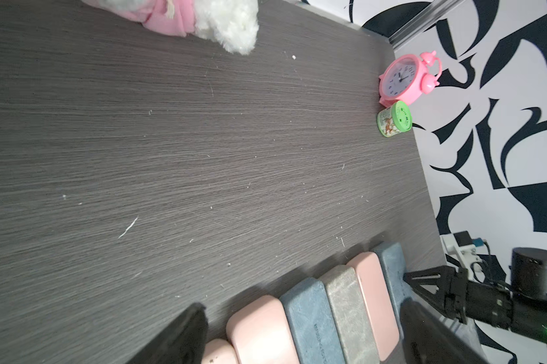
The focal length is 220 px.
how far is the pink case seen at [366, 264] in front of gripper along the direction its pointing roughly 0.224 metres
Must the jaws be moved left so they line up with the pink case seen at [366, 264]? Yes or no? no
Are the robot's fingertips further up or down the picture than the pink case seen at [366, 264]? down
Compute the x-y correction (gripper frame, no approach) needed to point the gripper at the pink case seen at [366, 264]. 0.114 metres right, 0.190 metres down
